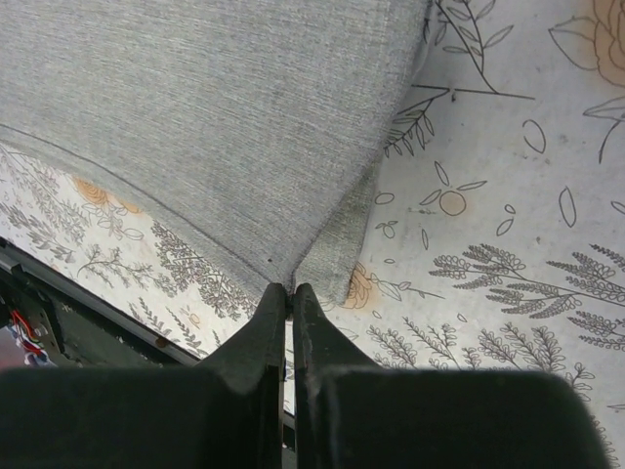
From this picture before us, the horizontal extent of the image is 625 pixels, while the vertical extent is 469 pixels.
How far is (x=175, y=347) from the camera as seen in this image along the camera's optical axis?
0.309 metres

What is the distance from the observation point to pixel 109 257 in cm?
30.0

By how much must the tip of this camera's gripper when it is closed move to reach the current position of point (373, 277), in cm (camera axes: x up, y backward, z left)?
(0.1, -3.5, -3.4)

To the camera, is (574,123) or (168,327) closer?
(574,123)

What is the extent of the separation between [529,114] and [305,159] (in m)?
0.083

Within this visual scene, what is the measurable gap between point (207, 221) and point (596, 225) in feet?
0.549

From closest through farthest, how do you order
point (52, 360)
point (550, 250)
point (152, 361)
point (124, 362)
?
point (550, 250) → point (152, 361) → point (124, 362) → point (52, 360)

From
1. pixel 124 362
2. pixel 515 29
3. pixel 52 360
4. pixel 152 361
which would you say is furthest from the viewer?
pixel 52 360

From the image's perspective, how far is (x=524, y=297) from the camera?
0.153 metres

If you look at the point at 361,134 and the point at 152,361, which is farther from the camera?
the point at 152,361

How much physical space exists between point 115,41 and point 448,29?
15.8cm

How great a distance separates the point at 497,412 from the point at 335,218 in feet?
0.495

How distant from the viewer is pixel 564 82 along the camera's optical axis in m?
0.121

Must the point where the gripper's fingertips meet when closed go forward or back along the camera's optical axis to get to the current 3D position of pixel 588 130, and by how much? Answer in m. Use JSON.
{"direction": "back", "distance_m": 0.026}

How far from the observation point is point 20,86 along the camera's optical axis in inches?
10.27

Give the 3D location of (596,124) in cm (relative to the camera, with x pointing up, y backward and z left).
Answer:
(3.1, -12.1, -7.9)

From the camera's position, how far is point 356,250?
0.181 meters

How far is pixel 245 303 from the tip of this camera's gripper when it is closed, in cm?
9.7

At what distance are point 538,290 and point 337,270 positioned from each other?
0.079 meters

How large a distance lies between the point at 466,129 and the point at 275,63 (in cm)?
7.5

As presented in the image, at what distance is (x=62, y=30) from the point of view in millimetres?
218

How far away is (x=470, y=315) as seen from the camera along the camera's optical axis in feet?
0.551

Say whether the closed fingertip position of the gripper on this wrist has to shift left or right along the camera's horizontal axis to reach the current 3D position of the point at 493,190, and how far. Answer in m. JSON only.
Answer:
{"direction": "right", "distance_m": 0.068}

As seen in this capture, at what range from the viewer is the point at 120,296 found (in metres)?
0.316

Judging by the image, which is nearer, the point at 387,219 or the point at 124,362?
the point at 387,219

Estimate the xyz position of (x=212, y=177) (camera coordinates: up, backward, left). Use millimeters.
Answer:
(28, -206, 49)

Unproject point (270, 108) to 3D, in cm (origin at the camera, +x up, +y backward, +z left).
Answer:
(5.1, -17.3, 1.8)
